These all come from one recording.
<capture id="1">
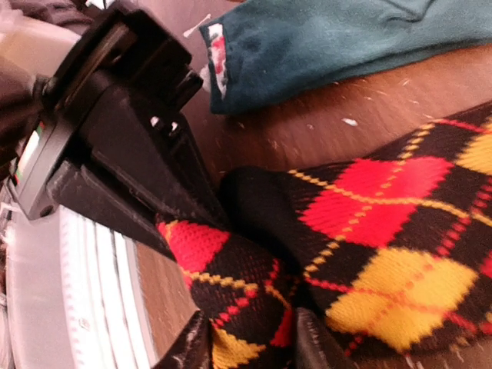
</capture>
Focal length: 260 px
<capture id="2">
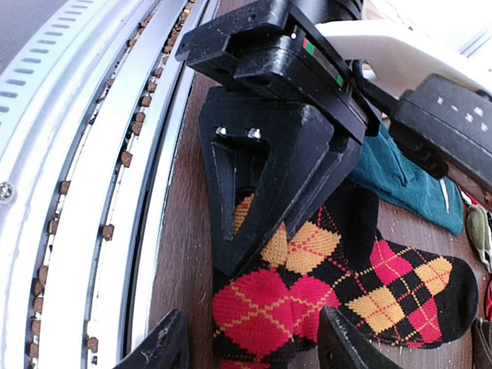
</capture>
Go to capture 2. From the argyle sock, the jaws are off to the left as seen in the photo.
